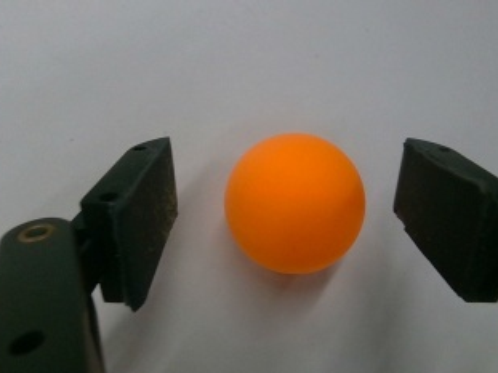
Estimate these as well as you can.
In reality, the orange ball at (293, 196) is 3.6 cm wide.
